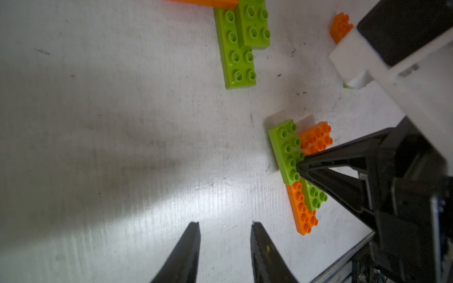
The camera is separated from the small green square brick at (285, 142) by 17.4 centimeters.
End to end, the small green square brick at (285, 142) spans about 6.5 centimeters.
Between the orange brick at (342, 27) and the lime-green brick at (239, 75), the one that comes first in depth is the lime-green brick.
